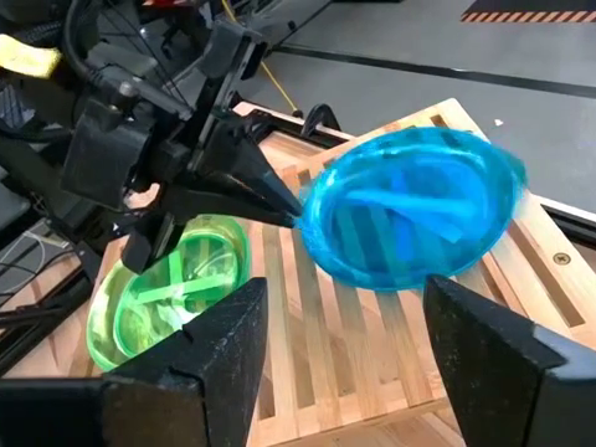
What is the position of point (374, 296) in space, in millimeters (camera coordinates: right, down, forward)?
(53, 51, 279)

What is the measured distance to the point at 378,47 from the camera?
270.0cm

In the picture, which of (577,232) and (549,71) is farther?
(549,71)

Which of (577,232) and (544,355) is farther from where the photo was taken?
(577,232)

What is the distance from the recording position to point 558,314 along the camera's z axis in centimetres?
22.1

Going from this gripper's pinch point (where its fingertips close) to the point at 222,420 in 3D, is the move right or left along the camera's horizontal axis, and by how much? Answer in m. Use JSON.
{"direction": "left", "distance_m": 0.027}

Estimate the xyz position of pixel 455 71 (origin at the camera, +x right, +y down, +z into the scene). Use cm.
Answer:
(86.5, -83.7, 218.5)

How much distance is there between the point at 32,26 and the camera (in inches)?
8.73

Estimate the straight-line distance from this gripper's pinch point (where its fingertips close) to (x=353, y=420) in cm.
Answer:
15.6

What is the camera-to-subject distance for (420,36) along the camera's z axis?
258.0 cm

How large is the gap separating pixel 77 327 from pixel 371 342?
576mm

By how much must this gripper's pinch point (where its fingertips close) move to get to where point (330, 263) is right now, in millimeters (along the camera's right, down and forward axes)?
(10, 10, 183)

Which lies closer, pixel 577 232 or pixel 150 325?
pixel 150 325

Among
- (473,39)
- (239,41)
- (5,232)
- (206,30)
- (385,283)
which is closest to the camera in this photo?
(239,41)

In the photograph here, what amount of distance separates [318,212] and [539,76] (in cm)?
206.2

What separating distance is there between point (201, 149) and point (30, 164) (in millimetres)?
414

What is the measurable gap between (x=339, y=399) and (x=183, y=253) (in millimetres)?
214

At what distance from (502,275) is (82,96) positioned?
29.2 centimetres

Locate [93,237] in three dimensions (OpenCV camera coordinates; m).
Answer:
(-0.332, 0.023, 0.664)

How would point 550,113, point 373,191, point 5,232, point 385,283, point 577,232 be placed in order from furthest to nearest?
point 550,113
point 5,232
point 577,232
point 373,191
point 385,283

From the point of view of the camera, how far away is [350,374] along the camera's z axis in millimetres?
250

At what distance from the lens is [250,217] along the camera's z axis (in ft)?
0.926

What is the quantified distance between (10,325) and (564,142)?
1.856 meters

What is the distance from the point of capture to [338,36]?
3.065m

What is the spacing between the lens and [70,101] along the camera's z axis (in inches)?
10.35

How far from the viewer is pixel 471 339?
0.078m

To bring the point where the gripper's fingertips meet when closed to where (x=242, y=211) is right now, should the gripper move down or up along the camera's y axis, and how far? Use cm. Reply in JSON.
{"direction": "up", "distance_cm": 2.7}
